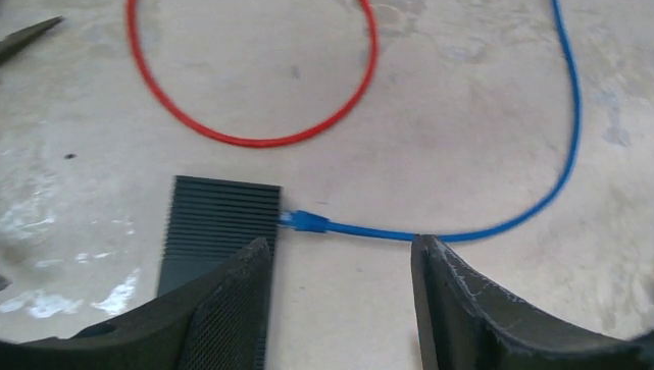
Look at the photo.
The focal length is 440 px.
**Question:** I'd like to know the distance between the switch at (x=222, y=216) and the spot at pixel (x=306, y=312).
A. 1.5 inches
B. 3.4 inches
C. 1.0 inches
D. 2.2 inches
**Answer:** B

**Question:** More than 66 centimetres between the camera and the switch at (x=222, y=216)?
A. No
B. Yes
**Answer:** A

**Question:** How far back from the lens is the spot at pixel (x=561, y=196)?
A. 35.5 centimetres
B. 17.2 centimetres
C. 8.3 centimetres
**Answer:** A

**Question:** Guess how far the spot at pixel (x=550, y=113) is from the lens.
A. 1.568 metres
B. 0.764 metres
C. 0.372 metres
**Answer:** C

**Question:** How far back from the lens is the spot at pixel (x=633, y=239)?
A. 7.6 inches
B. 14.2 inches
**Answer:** B

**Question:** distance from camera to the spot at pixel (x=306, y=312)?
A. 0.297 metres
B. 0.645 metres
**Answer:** A

